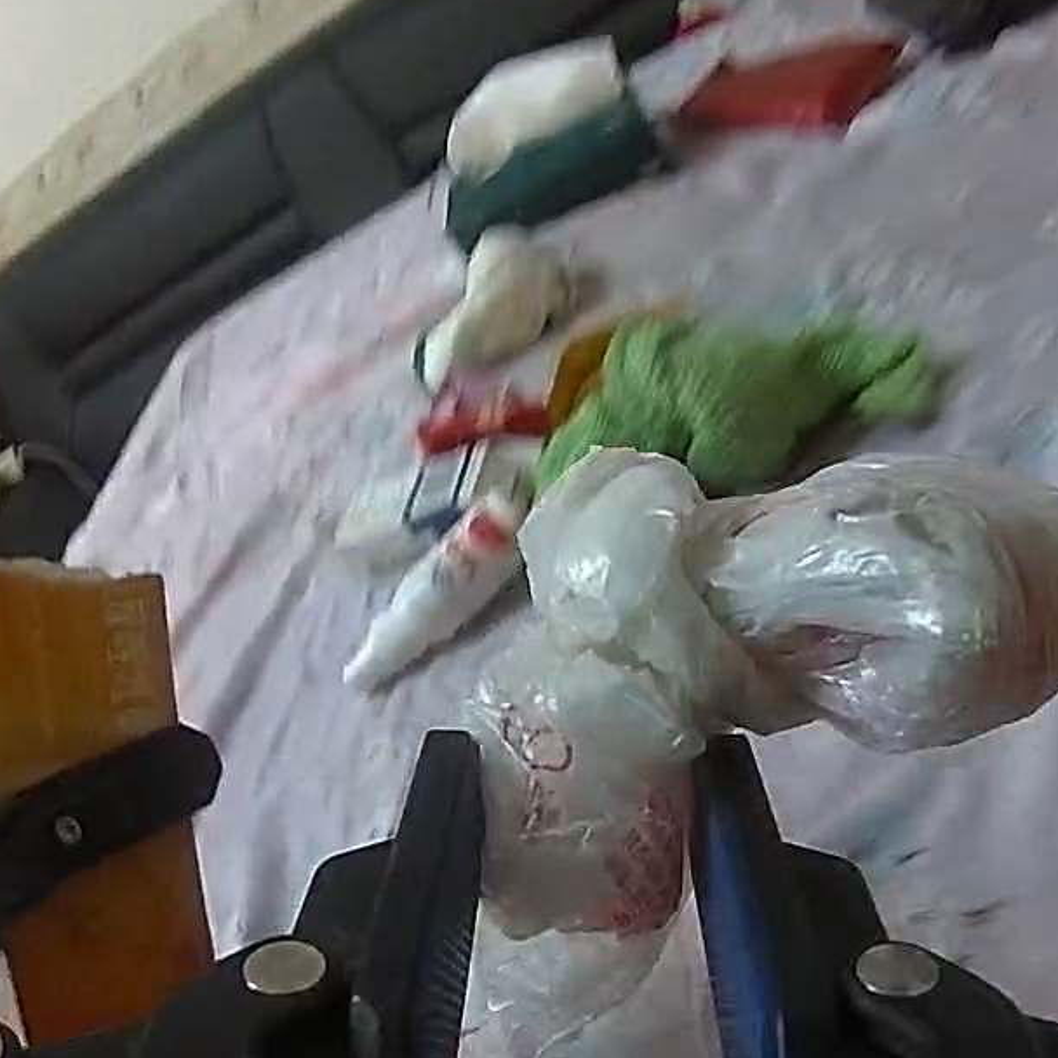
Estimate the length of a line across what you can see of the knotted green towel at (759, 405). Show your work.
Physical size ≈ 12.8 cm
Edge pixels: (582, 403), (932, 407)
Apparent size = sqrt((932 - 582)^2 + (407 - 403)^2) = 350 px
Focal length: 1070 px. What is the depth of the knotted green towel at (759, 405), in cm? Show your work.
Distance = focal length * physical size / apparent size = 1070 * 12.8 / 350 = 39.1 cm
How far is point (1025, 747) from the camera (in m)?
0.253
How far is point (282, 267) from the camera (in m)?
1.736
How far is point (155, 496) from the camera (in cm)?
72.6
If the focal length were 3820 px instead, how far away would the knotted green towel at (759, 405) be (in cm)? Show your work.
Distance = focal length * physical size / apparent size = 3820 * 12.8 / 350 = 139.7 cm
